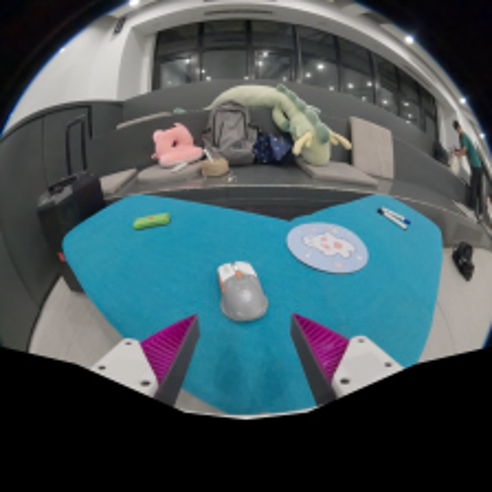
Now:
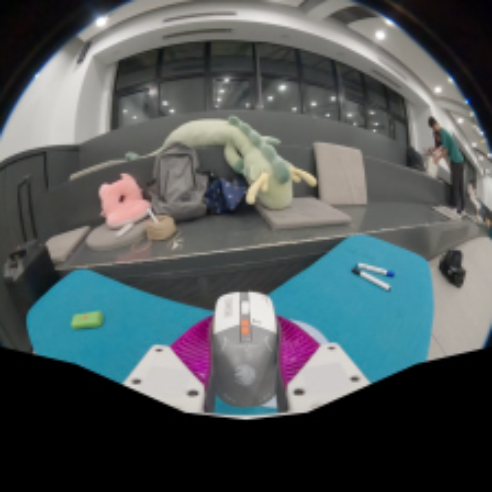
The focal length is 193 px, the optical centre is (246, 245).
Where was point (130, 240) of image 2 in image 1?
[185, 175]
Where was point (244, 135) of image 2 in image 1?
[291, 101]
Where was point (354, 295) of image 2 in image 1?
[379, 224]
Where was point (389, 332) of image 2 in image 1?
[406, 252]
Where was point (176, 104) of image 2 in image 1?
[218, 71]
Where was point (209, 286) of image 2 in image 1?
hidden
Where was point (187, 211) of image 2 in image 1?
[238, 157]
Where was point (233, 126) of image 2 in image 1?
[281, 93]
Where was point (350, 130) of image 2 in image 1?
[383, 114]
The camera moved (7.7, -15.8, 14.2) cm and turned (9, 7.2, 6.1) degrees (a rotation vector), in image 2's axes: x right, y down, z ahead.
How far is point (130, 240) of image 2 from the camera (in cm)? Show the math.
Same point in image 1: (185, 175)
Lens distortion: too large to triangulate
Estimated depth ≈ 79.2 cm
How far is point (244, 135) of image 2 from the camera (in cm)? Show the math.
Same point in image 1: (291, 101)
Lens distortion: too large to triangulate
Estimated depth ≈ 96.7 cm
